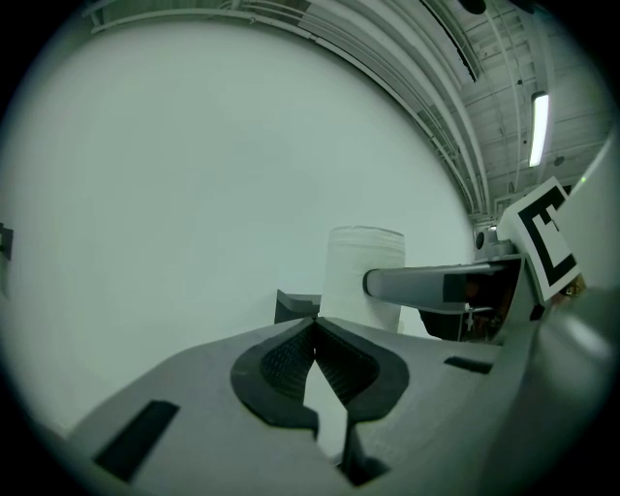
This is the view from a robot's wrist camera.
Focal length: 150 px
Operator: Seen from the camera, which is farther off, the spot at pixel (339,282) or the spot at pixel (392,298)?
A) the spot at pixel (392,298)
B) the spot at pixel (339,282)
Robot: B)
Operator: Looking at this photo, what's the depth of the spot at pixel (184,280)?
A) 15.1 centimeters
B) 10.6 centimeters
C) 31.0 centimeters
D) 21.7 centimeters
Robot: D)
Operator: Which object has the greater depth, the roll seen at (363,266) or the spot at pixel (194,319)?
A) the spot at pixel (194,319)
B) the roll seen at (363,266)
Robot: A)
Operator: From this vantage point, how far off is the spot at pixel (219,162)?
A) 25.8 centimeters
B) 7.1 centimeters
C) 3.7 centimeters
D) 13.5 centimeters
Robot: A)
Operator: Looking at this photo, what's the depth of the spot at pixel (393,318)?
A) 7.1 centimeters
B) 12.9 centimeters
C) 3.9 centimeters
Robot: B)
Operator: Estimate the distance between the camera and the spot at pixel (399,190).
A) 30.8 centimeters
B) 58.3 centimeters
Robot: B)
